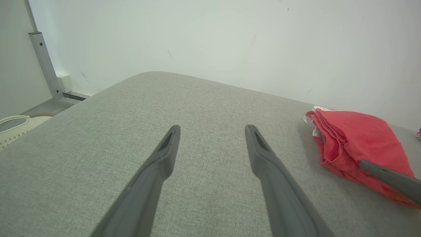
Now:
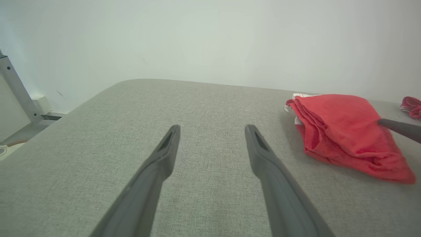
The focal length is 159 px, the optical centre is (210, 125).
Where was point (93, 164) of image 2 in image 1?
[120, 143]
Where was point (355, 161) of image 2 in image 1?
[369, 178]
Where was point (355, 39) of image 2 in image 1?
[380, 61]
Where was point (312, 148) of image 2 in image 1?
[331, 160]
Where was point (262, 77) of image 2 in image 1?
[281, 86]
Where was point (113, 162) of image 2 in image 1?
[139, 145]
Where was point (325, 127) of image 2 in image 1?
[345, 141]
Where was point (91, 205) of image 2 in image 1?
[118, 181]
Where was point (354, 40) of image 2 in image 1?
[379, 63]
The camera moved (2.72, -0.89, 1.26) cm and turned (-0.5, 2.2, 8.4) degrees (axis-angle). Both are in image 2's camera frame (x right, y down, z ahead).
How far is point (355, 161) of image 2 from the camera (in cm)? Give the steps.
In image 1: (369, 178)
Lens distortion: too large to triangulate
Depth by eye ≈ 20.4 cm
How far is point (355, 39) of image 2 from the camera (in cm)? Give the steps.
In image 1: (380, 61)
Lens distortion: too large to triangulate
Depth by eye ≈ 53.7 cm
